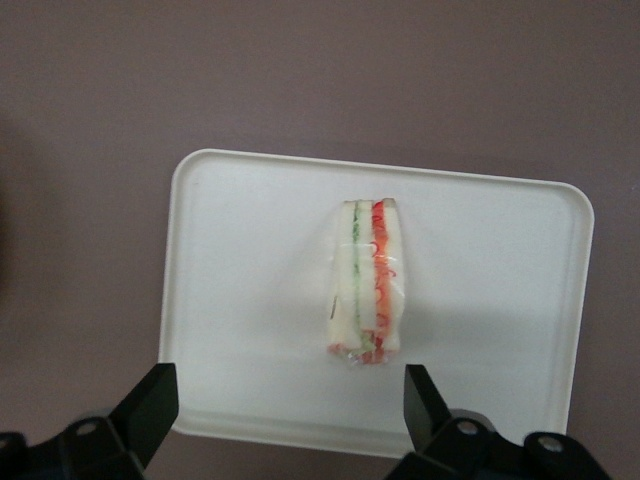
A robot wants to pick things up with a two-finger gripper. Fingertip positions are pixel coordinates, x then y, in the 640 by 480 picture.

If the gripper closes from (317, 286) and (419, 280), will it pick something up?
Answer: Yes

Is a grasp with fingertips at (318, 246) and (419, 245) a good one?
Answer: Yes

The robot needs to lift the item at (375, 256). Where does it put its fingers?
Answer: [[325, 281], [411, 284]]

